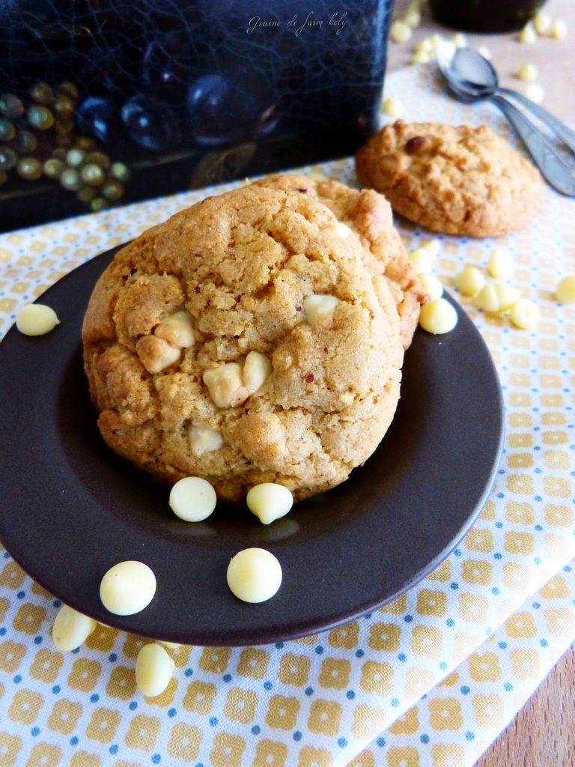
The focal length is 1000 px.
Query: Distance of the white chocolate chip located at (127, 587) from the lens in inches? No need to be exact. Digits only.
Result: 7
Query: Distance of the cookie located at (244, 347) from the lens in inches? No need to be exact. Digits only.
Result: 8
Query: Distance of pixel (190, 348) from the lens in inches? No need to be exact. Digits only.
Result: 8
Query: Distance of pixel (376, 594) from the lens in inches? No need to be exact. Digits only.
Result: 7
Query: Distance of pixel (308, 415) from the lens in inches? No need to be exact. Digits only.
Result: 8
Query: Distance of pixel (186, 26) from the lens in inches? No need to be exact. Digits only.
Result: 11
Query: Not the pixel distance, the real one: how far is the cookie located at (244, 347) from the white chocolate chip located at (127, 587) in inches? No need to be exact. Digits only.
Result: 2
